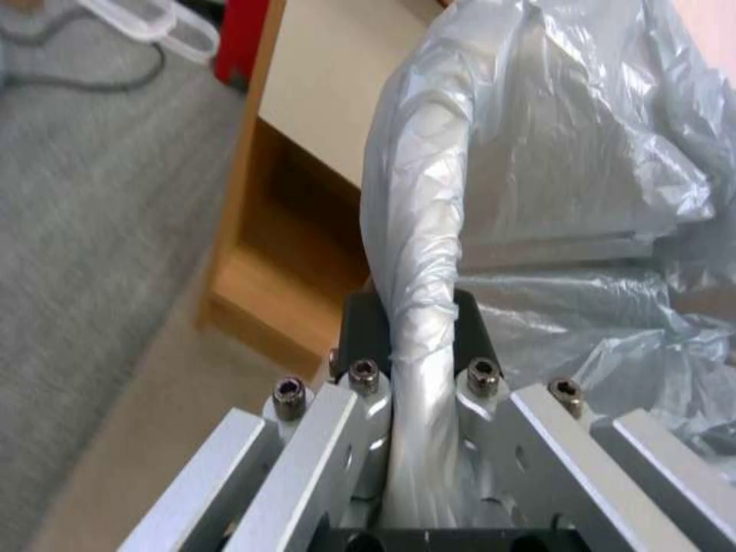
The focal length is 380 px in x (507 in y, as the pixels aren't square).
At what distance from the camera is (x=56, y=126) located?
56.9 cm

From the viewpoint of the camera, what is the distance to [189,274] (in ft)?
1.830

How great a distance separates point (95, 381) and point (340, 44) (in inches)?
15.49

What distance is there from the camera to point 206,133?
0.736 metres

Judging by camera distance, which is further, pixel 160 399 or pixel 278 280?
pixel 278 280

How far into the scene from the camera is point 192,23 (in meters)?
0.882

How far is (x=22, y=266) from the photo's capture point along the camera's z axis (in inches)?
17.61

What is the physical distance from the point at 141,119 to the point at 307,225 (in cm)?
33.8

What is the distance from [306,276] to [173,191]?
25.8 cm

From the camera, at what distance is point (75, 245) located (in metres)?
0.493

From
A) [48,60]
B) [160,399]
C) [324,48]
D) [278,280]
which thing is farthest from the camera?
[48,60]

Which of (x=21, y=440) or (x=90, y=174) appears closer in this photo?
(x=21, y=440)

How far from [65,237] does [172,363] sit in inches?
7.67

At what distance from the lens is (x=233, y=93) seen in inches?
33.41

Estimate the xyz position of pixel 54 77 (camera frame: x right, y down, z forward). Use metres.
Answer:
(-0.520, -0.249, 0.614)

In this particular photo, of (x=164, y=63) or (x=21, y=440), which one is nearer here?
(x=21, y=440)

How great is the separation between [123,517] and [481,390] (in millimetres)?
428

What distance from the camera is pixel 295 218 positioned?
633mm

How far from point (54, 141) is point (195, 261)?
0.801 feet

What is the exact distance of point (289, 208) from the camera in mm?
638

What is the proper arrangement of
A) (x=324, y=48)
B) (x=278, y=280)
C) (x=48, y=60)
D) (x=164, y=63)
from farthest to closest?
(x=164, y=63) > (x=48, y=60) > (x=278, y=280) > (x=324, y=48)

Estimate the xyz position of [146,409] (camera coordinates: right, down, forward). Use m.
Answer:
(-0.262, 0.118, 0.439)

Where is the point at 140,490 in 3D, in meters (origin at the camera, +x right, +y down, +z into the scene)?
(-0.243, 0.172, 0.396)
